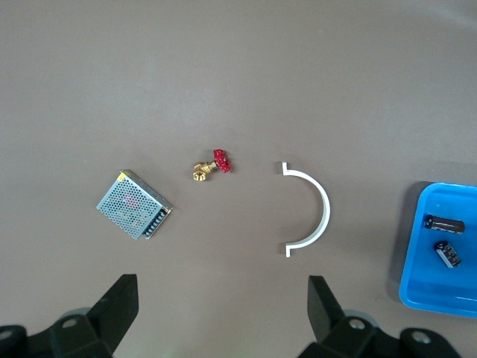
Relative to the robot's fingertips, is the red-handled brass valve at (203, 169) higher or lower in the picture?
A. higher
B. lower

A. higher

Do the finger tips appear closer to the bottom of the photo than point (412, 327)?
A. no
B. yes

A. no

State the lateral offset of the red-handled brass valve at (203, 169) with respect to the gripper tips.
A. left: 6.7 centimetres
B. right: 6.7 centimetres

A. left: 6.7 centimetres

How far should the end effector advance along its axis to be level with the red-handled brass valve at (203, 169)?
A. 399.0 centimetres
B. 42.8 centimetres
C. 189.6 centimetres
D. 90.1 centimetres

B. 42.8 centimetres

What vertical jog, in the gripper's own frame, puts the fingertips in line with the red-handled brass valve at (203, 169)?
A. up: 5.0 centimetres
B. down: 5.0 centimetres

A. up: 5.0 centimetres

